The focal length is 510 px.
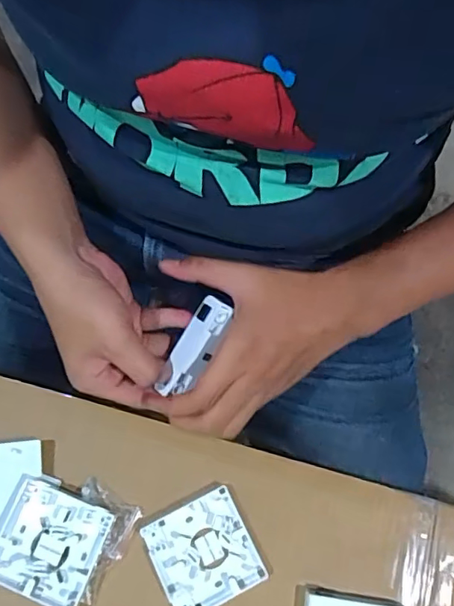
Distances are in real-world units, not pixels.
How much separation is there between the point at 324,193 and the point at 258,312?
9.6 centimetres

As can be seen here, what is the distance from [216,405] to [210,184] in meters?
0.154

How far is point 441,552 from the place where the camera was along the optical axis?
45.8cm

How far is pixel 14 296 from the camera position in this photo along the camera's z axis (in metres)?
0.508

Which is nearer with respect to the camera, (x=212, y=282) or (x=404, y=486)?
(x=212, y=282)

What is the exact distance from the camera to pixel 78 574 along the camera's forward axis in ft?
1.399

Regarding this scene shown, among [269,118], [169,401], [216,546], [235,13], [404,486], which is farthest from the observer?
[404,486]

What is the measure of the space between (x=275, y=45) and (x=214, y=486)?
362mm

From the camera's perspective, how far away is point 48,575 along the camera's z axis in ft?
1.390

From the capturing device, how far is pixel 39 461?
45.7cm

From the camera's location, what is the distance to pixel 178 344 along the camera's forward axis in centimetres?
39.5

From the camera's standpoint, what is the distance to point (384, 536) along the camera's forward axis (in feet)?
1.522

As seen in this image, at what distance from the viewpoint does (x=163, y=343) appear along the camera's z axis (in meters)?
0.417

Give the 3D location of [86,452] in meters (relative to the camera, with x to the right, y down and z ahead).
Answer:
(-0.134, 0.143, 0.476)

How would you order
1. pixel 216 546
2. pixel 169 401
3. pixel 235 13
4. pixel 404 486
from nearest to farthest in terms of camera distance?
pixel 235 13
pixel 169 401
pixel 216 546
pixel 404 486

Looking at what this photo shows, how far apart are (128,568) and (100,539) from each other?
0.135m

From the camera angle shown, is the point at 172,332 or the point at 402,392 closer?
the point at 172,332

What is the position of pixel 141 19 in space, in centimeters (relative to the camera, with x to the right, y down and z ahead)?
(-4.2, -13.8, 25.4)

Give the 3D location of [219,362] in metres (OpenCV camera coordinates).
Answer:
(-0.005, 0.042, 0.362)

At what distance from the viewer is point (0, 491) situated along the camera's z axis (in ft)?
1.491

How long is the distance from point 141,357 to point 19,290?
0.218 metres

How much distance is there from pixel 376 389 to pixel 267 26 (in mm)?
344

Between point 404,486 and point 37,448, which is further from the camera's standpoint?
point 404,486
